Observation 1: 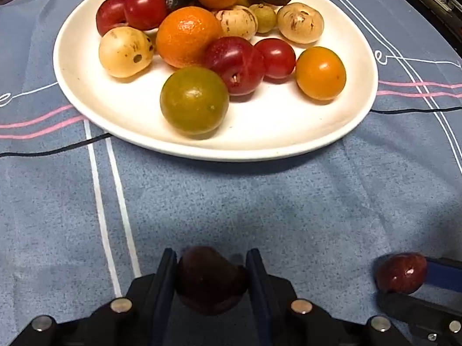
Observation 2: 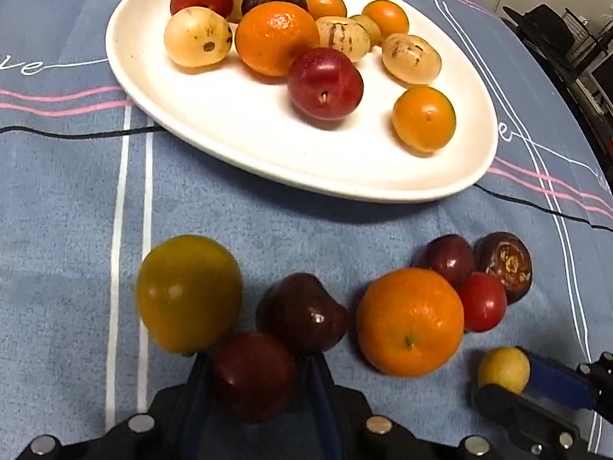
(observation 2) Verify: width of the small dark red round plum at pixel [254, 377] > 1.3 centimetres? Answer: yes
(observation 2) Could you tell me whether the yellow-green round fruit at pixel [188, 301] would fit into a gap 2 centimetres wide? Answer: no
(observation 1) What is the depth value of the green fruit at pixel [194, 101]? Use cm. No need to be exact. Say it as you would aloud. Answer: thirteen centimetres
